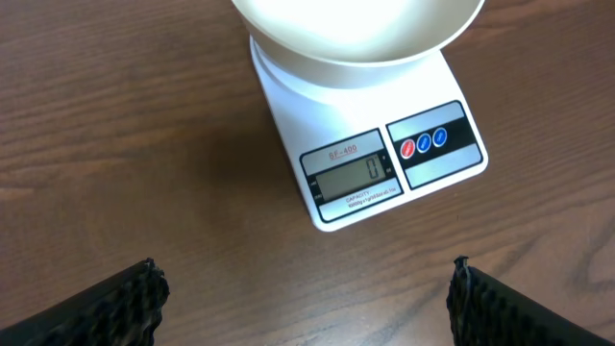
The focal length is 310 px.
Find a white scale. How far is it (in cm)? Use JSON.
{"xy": [382, 142], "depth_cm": 24.4}
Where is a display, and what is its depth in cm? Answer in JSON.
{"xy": [357, 174], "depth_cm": 24.0}
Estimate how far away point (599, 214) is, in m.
0.260
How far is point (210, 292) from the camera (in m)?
0.231
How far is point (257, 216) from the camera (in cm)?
24.6
